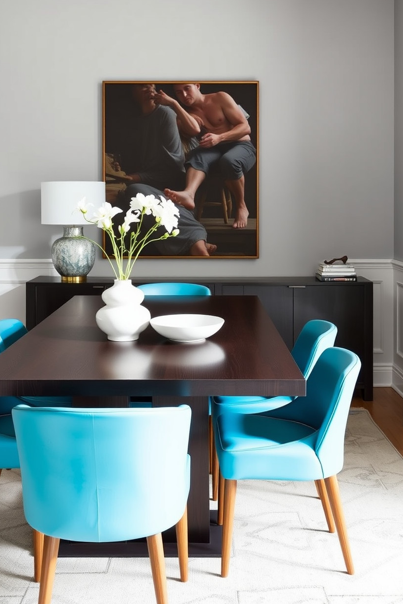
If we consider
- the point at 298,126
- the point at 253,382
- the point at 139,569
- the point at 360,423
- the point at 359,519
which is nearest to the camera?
the point at 253,382

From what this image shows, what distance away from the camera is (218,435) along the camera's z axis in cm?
241

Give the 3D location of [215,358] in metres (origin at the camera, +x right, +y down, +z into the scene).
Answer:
(0.05, 0.19, 2.23)

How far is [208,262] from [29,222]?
4.52 feet

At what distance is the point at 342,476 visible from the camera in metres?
3.29

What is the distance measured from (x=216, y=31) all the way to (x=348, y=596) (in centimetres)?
395

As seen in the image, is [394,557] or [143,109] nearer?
[394,557]

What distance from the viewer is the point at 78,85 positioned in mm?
4822

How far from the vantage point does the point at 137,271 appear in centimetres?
499

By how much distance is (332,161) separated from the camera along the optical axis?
4917 mm

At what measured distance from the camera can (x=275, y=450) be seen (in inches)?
88.3

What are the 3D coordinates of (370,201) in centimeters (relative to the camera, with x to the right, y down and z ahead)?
(126, -75, 494)

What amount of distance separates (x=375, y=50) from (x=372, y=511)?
11.2ft

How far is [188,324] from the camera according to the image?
105 inches

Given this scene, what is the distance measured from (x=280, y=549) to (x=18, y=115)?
3.65 m

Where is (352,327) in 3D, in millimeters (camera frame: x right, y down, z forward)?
(1042, 178, 4586)

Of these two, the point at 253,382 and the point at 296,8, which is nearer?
the point at 253,382

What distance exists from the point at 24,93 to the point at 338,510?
3811 millimetres

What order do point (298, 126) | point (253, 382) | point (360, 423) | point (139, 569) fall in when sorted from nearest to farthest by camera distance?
point (253, 382), point (139, 569), point (360, 423), point (298, 126)

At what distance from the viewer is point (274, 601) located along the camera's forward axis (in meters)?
2.19

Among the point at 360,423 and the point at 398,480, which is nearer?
the point at 398,480

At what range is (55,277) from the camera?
4.81 meters

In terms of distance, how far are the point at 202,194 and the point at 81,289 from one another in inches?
45.0
